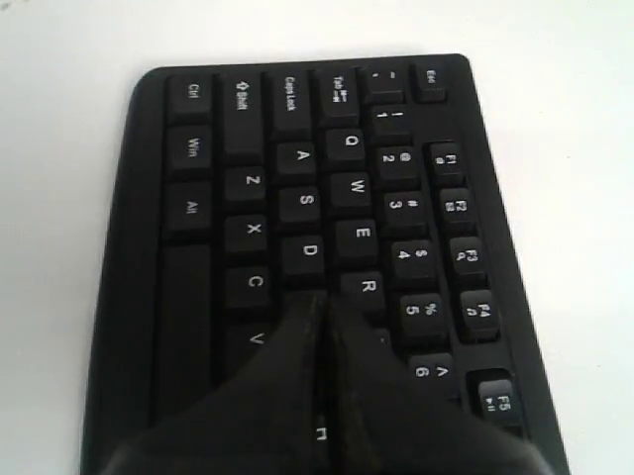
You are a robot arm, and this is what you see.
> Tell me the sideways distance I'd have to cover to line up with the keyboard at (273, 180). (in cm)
1.6 cm left.
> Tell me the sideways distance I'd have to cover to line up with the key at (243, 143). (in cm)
2.8 cm left.
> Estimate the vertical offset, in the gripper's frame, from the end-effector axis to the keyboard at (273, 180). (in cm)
2.4 cm up.
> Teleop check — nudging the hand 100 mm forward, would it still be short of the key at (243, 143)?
No.
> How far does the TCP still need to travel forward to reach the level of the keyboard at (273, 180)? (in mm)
70 mm.
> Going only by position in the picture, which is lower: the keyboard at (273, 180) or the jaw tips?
The jaw tips.
